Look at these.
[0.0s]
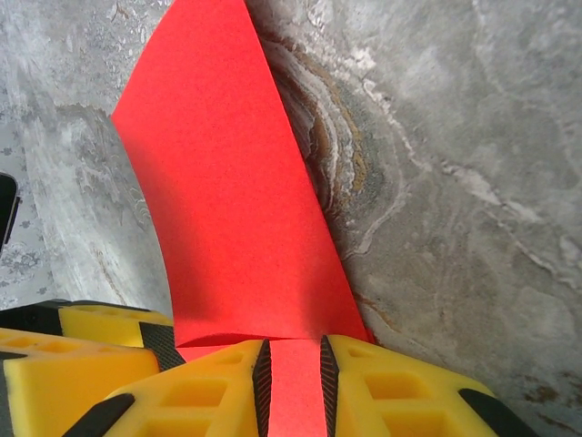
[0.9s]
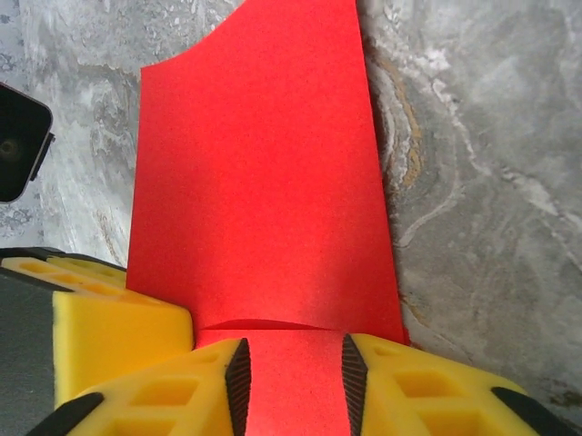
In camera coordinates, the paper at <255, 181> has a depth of 105 millimetres.
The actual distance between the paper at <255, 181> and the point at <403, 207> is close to 44 millimetres.
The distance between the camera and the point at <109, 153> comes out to 246 millimetres.
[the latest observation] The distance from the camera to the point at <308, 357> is 100 millimetres.
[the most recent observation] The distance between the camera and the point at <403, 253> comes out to 85 millimetres.
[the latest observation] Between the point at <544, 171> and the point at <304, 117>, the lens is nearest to the point at <544, 171>.
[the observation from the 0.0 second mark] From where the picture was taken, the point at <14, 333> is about 120 millimetres away.
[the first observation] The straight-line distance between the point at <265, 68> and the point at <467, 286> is 70 millimetres.
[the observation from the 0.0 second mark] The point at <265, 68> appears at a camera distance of 91 millimetres.
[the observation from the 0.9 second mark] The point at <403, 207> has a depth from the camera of 83 millimetres.
